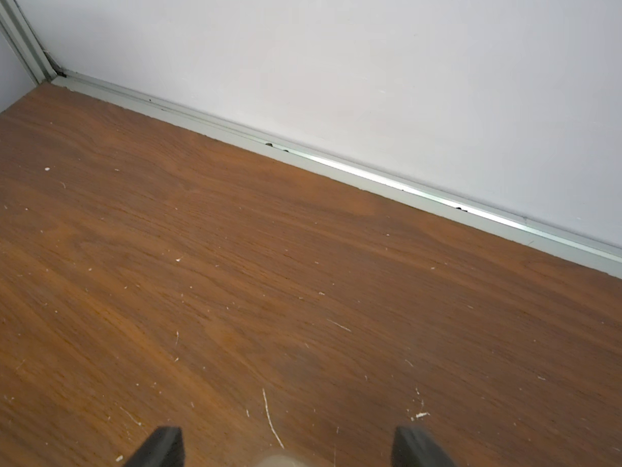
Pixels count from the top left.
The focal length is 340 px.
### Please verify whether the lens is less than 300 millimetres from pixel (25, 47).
No.

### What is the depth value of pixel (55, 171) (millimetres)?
Approx. 413 millimetres.

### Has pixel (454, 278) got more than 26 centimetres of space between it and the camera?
Yes.

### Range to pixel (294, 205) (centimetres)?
Approx. 40.4 centimetres.

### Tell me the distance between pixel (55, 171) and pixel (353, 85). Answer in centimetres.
Approx. 38.4 centimetres.

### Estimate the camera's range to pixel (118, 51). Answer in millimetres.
Approx. 449 millimetres.

